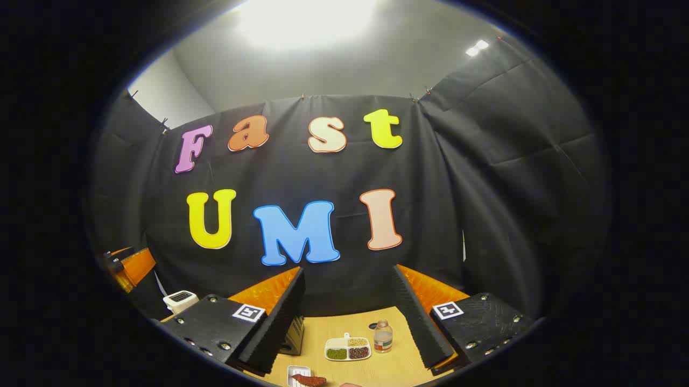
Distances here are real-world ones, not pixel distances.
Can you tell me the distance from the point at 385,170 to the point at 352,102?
19.11 inches

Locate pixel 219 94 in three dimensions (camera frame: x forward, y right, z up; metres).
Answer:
(1.321, -1.573, 1.457)

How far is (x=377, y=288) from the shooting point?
655 mm

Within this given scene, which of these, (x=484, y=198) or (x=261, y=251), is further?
(x=261, y=251)

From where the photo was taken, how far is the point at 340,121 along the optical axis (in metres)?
0.781

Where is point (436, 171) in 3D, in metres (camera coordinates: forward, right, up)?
(0.712, 0.428, 0.136)

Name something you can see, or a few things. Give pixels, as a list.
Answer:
- small bottle (382, 336)

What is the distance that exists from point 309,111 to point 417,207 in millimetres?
761

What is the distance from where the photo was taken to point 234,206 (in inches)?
25.04

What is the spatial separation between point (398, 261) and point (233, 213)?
0.764 metres

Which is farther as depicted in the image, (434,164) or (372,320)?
(434,164)

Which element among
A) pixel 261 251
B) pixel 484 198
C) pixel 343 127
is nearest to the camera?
pixel 484 198

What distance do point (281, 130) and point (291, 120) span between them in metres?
0.086

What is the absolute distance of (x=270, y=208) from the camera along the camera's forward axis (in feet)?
2.167

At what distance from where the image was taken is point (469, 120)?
53.5 cm

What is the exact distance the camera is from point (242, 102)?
1.568 meters

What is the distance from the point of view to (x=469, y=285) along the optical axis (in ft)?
1.722

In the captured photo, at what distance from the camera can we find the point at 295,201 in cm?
67.7
